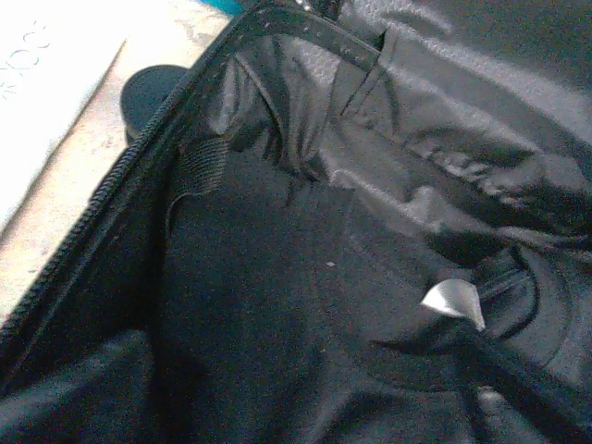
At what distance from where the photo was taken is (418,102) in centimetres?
22.9

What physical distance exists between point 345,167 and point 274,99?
3.61 inches

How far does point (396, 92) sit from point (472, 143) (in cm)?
6.7

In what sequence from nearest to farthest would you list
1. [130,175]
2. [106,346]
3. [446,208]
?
1. [106,346]
2. [130,175]
3. [446,208]

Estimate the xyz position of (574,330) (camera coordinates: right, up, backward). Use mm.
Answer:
(173, -67, -223)

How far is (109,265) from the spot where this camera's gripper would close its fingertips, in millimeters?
63

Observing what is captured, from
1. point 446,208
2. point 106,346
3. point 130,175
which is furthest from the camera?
point 446,208

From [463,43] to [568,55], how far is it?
0.233 feet

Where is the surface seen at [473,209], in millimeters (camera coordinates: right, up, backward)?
(141, 10, -289)

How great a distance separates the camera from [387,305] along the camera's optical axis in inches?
7.87

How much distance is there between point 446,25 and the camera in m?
0.230

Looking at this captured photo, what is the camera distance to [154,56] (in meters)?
0.279

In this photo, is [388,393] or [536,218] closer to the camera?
[388,393]

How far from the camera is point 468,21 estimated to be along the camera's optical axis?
229mm

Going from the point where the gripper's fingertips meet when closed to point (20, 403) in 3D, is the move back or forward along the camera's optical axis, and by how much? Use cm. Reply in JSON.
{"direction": "back", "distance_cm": 3.6}

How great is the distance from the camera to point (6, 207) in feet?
0.583

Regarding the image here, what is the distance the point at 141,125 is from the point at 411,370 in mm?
190

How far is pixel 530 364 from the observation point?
2.75 inches

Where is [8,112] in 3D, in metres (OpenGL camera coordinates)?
(-0.159, 0.061, -0.197)

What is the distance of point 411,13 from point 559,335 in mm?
221

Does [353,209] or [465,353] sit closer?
[465,353]

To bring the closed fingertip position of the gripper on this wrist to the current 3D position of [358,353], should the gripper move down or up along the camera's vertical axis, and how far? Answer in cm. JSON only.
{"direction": "down", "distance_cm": 3.2}

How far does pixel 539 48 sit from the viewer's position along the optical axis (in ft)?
0.773

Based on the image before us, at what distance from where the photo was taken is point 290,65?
0.217 m

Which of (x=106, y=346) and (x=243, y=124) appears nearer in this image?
(x=106, y=346)

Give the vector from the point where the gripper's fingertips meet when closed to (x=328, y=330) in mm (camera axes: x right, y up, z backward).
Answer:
(15, -20, -82)

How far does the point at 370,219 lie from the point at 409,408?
10.2cm
